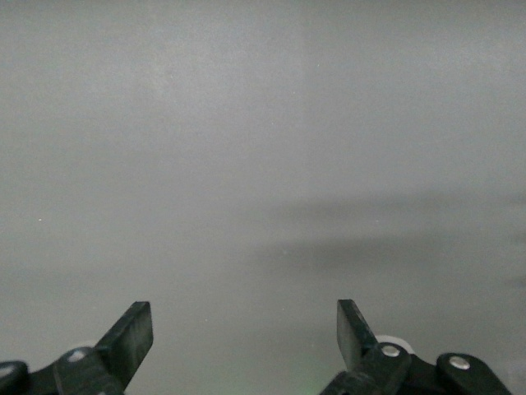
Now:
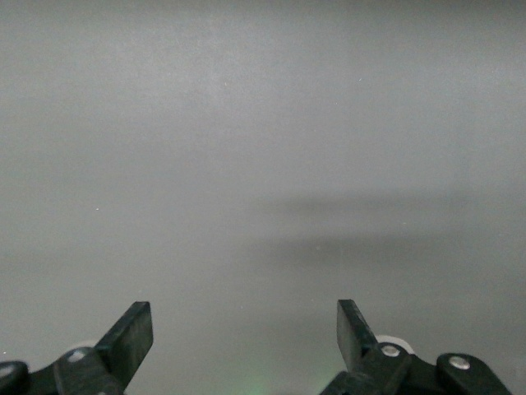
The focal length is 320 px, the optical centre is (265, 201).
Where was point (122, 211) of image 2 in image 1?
[67, 221]
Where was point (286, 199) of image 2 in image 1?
[245, 200]
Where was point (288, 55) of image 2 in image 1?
[236, 42]
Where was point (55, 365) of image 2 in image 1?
on the gripper
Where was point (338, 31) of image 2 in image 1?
[289, 13]
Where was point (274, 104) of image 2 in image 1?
[226, 96]
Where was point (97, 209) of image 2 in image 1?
[39, 220]
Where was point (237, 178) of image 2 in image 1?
[190, 179]
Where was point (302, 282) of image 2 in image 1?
[270, 290]
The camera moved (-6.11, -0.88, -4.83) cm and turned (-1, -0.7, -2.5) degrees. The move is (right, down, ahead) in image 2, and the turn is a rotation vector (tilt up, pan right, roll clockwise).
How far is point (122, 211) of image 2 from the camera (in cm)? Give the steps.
In image 1: (67, 221)
Lens distortion: small
Without the rotation = (67, 221) rotated by (1, 0.7, 2.5) degrees = (72, 207)
Disparity in x = 72 - 122 = -50 px
Pixels from centre = 72 - 265 = -193 px
Depth = (focal length × move right - pixels from centre × move ahead) / disparity = (320 × (-6.11) - (-193) × (-4.83)) / (-50) = (-1955.2 - 932.19) / (-50) = -2887.39 / (-50) = 57.7 cm
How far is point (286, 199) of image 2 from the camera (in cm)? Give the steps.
In image 1: (245, 200)
Lens distortion: small
Without the rotation = (245, 200) rotated by (1, 0.7, 2.5) degrees = (249, 194)
Disparity in x = 249 - 286 = -37 px
Pixels from centre = 249 - 265 = -16 px
Depth = (focal length × move right - pixels from centre × move ahead) / disparity = (320 × (-6.11) - (-16) × (-4.83)) / (-37) = (-1955.2 - 77.28) / (-37) = -2032.48 / (-37) = 54.9 cm
